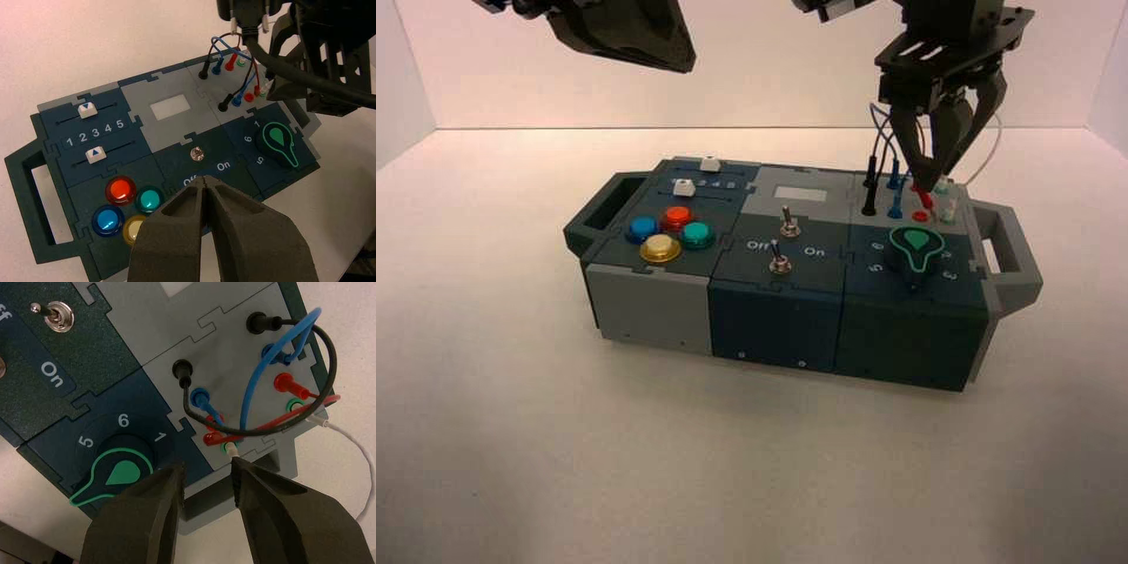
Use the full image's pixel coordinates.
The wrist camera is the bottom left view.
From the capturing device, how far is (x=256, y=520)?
0.110 metres

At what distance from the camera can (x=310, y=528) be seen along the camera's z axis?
69 mm

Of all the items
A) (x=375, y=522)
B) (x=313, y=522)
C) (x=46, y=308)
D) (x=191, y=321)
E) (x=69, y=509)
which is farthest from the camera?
(x=375, y=522)

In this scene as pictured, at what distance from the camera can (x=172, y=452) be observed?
191 mm

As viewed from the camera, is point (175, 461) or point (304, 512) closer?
point (304, 512)

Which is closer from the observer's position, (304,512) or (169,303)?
(304,512)

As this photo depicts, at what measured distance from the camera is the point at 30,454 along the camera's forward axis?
180mm

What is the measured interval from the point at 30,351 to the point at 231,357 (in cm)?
12.6

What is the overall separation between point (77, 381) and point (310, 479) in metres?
0.306

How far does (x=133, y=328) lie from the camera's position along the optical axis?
154 millimetres

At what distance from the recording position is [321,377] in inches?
6.98

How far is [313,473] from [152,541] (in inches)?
12.27

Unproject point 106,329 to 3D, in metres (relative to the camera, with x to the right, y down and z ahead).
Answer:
(-0.049, -0.057, 0.152)

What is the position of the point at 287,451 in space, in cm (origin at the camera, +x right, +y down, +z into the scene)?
(8.0, 2.3, 19.9)

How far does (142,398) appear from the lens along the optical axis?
0.563 feet

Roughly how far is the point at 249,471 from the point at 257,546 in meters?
0.031

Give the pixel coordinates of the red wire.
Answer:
[281, 420]

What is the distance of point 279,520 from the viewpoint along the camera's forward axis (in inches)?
3.07
